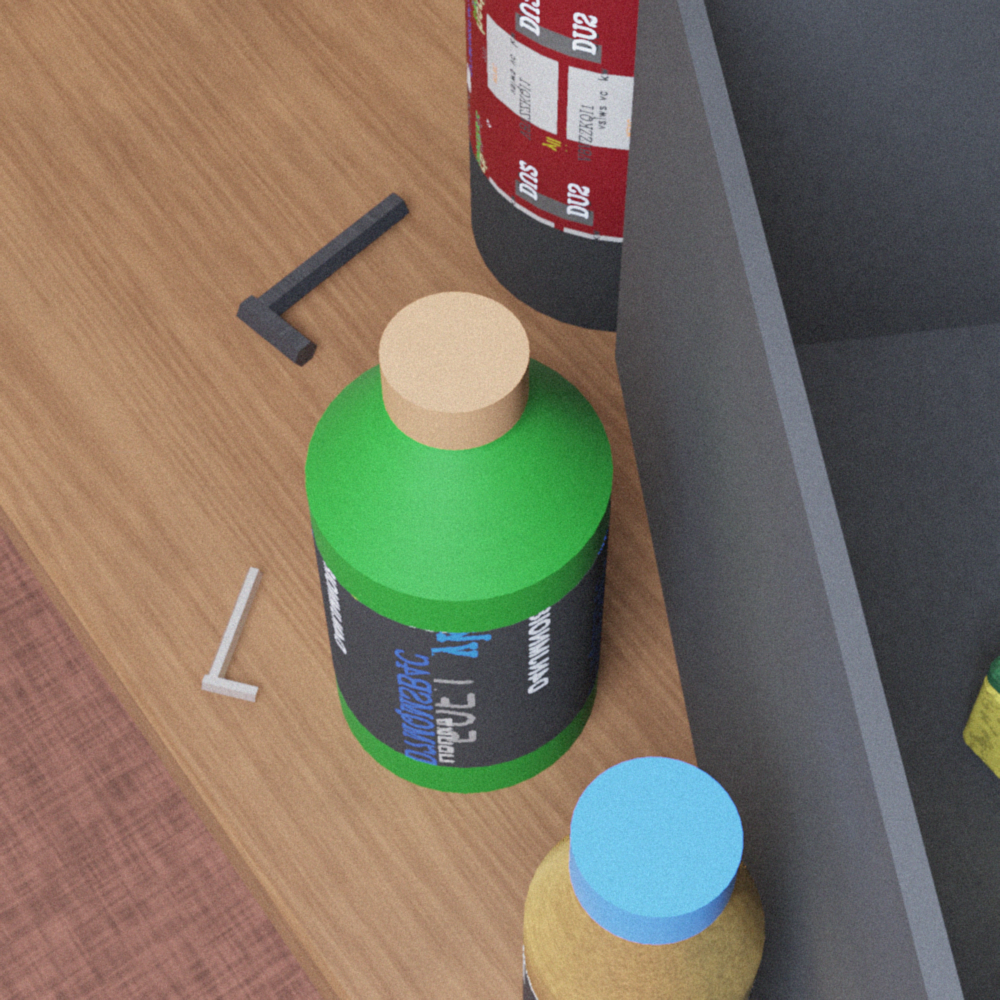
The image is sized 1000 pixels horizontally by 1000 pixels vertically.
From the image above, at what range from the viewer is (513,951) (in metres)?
0.490

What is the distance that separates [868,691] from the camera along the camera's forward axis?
336mm

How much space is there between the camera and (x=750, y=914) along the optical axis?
1.267 feet

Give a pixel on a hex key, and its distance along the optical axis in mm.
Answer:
(312, 276), 591 mm

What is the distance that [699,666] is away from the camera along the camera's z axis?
0.494m

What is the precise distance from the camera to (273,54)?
64.7 centimetres

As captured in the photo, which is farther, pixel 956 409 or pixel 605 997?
pixel 956 409

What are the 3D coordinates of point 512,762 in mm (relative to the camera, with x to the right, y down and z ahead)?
(3, 64, 501)

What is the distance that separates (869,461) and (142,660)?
0.201 metres

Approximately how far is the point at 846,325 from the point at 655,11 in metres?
0.153

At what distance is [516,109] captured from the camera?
0.529m

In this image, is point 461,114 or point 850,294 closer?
point 850,294

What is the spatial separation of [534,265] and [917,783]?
17.7 cm

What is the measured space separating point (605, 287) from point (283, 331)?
0.298 feet

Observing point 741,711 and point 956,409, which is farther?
point 956,409

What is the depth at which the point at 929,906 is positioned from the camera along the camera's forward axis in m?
0.316

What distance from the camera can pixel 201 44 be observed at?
650 mm

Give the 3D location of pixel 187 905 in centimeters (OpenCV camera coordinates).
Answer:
(-18.1, 23.5, 119.9)
